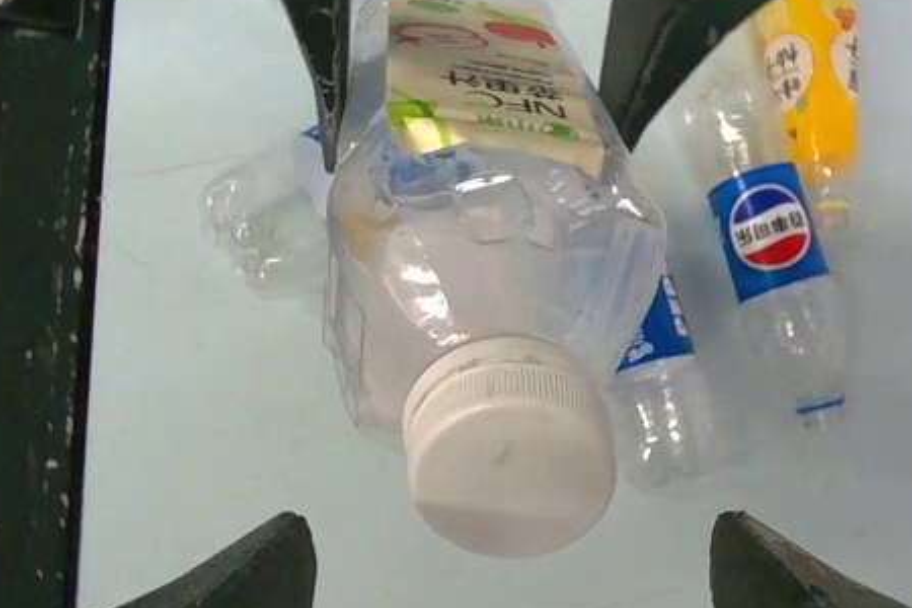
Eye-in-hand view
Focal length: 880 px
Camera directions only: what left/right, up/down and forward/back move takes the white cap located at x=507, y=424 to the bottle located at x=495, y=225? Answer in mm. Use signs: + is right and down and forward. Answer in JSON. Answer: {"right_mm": -3, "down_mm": -40, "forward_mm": 28}
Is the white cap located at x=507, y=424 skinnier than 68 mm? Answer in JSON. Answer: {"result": true}
